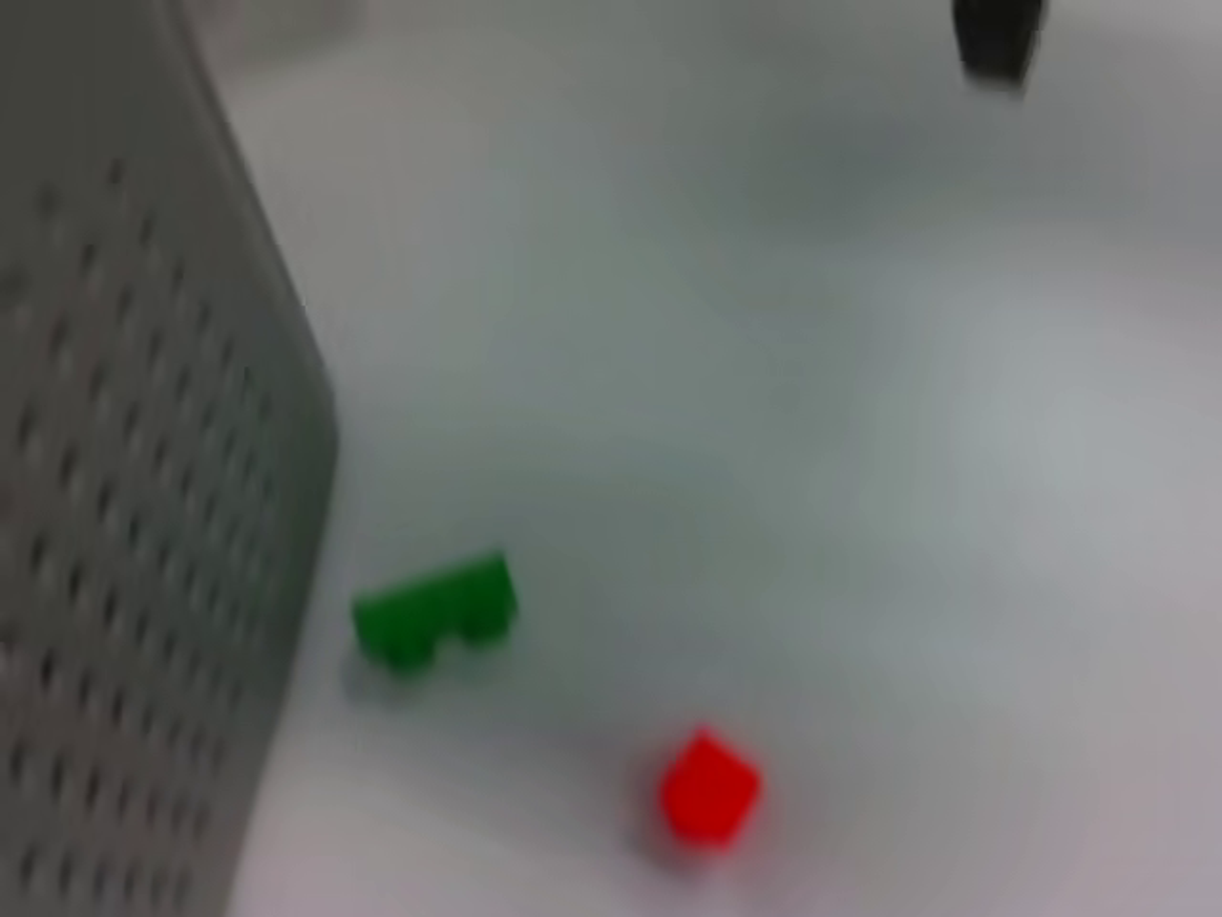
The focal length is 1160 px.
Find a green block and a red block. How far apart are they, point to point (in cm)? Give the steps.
Green block: pixel (468, 602), depth ~ 22.5 cm
Red block: pixel (711, 788), depth ~ 22.0 cm
Offset in the image plane ~ 5.8 cm
Depth offset = 22.5 - 22.0 = 0.5 cm
Distance = sqrt(offset in the image plane**2 + depth offset**2) = sqrt(5.8**2 + 0.5**2) = 5.8 cm
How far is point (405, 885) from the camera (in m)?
0.22
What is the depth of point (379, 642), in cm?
22.3
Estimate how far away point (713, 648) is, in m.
0.24
